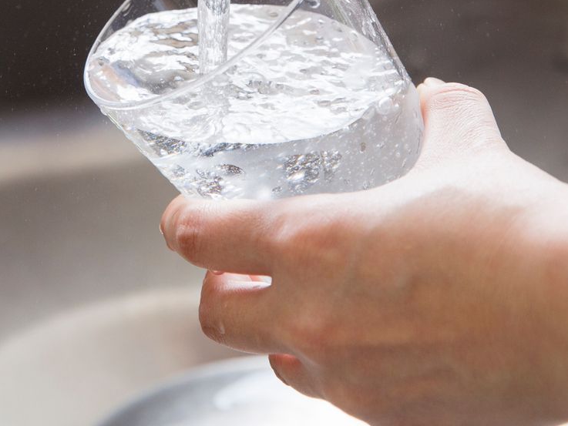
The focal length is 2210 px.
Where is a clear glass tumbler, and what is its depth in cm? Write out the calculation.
Pixel: (269, 75)
Edges: (92, 48), (417, 98)
Span in pixels = √((417 − 92)² + (98 − 48)²) = 329 px
Real span ≈ 8.8 cm
Depth = focal length × real span / span in pixels = 2210 × 8.8 / 329 = 59.1 cm
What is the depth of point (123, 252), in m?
0.862
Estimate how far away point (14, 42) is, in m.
0.853
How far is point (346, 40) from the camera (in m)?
0.590
